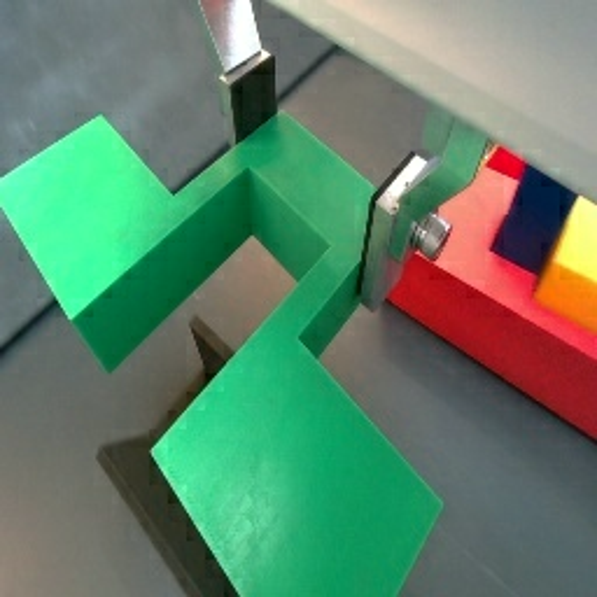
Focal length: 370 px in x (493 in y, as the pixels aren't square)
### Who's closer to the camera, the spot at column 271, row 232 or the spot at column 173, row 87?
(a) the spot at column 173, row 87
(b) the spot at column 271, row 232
b

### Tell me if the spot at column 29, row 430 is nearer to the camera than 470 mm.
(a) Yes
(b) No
a

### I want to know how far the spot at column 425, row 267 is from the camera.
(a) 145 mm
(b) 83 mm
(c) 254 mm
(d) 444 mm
c

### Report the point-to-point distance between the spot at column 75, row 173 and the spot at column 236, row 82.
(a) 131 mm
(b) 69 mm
b

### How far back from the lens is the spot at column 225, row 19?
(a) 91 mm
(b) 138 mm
b

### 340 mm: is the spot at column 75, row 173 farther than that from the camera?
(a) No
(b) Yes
a

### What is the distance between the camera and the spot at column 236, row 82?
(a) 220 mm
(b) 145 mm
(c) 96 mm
b

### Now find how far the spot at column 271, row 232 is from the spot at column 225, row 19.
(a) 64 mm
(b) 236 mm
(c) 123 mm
a

